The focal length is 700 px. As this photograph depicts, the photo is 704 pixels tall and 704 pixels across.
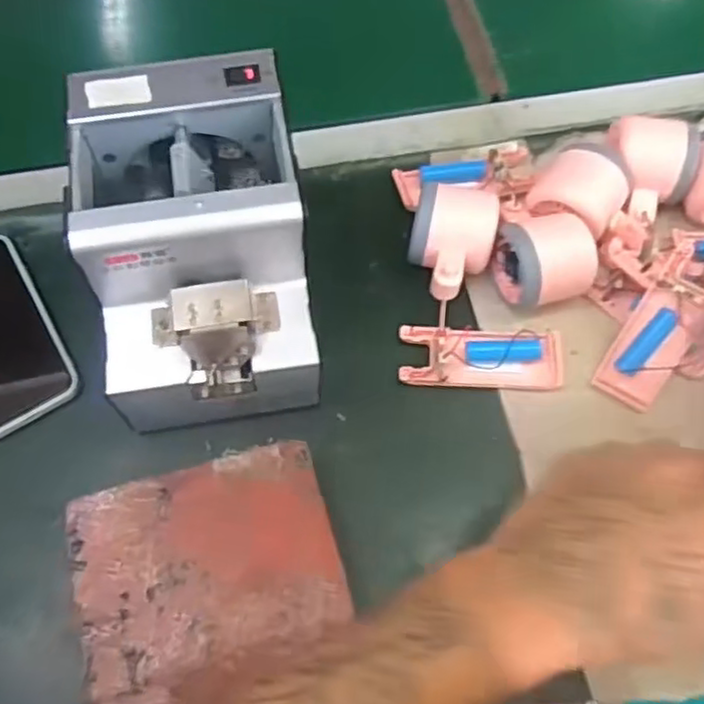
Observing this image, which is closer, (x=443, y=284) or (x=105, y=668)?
(x=105, y=668)

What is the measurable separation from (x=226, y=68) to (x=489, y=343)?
0.792ft

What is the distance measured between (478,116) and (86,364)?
363 millimetres

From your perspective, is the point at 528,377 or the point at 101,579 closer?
the point at 101,579

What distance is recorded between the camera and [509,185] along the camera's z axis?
51.7cm

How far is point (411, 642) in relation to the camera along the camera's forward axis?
0.299 m

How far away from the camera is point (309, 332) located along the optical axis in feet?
1.322

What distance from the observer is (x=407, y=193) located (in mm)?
518

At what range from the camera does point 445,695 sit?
0.960 ft

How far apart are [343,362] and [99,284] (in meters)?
0.175

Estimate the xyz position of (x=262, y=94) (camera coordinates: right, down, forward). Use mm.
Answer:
(-52, -149, 394)

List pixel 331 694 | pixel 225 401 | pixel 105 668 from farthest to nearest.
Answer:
pixel 225 401 → pixel 105 668 → pixel 331 694

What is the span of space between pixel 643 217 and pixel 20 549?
0.469 m

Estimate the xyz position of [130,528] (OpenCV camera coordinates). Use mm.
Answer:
(-125, 99, 390)

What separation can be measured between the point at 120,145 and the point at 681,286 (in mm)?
359

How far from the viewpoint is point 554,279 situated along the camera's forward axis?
18.71 inches

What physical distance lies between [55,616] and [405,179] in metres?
0.380

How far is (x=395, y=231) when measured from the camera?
0.528 metres

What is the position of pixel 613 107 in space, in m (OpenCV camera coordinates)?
(0.212, -0.202, 0.582)

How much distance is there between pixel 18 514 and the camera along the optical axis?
0.433m

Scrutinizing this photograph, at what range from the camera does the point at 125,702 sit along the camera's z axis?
0.362 meters

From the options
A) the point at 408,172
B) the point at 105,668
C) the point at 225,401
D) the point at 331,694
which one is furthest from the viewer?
the point at 408,172

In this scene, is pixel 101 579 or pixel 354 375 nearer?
pixel 101 579
